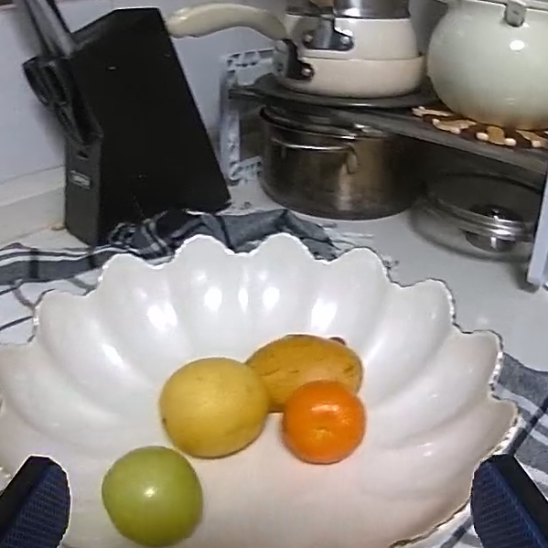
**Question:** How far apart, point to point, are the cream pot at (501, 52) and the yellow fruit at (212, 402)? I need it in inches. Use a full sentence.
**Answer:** Measured point to point, the cream pot at (501, 52) and the yellow fruit at (212, 402) are 15.7 inches apart.

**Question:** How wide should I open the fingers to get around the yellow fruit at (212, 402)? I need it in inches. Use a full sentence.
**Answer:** In reality, the yellow fruit at (212, 402) is 2.2 inches wide.

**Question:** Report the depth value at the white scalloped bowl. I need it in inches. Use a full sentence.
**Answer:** Relative to the camera, the white scalloped bowl sits at a depth of 10.7 inches.

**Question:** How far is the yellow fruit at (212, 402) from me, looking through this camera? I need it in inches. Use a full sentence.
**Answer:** The yellow fruit at (212, 402) has a depth from the camera of 11.4 inches.

